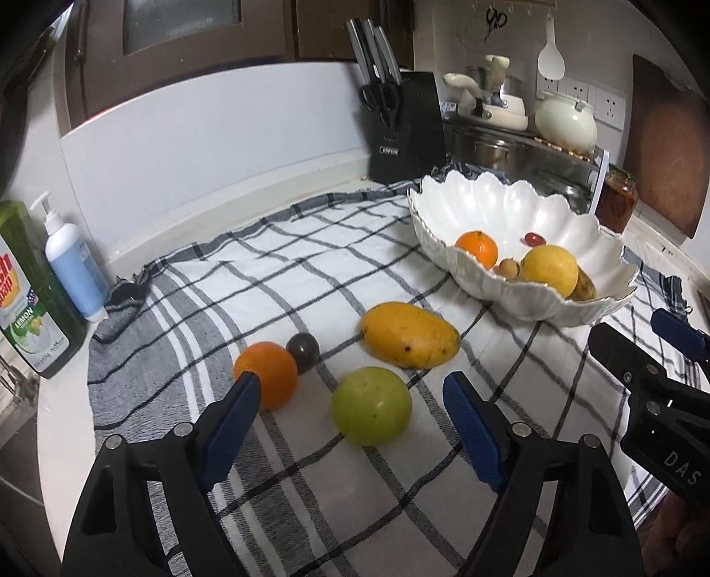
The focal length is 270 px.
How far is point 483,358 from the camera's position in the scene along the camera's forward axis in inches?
7.83

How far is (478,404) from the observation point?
0.267ft

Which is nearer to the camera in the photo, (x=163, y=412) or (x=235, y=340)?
(x=163, y=412)

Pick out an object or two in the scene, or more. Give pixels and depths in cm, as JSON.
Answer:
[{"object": "yellow-orange oval mango", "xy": [411, 335], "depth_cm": 18.3}, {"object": "grey-and-white checked cloth", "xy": [311, 266], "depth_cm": 29.5}, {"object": "small dark round plum", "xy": [303, 353], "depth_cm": 19.1}, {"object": "round orange", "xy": [267, 374], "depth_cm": 16.2}, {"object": "round green apple", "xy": [372, 406], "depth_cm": 13.8}, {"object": "black knife block", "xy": [406, 127], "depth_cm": 39.8}]

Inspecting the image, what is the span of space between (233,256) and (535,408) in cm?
35.9

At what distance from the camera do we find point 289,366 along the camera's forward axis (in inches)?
6.76

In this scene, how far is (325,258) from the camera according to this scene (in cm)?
30.8

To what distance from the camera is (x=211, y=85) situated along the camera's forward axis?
0.257m

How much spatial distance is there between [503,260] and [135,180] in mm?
476

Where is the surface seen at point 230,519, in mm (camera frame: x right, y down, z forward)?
(-75, 135, 116)

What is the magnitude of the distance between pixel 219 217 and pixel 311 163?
19.4 centimetres

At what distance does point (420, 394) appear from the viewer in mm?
182

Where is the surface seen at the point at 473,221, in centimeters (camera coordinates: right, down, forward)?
(17.0, -11.1, 34.3)

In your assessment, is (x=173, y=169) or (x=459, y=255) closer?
(x=459, y=255)

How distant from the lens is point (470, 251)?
0.819 feet

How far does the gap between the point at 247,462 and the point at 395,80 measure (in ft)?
1.689

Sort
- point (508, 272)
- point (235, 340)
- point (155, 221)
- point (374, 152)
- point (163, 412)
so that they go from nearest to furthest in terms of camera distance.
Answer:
1. point (163, 412)
2. point (235, 340)
3. point (508, 272)
4. point (155, 221)
5. point (374, 152)

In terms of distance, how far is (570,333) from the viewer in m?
0.207
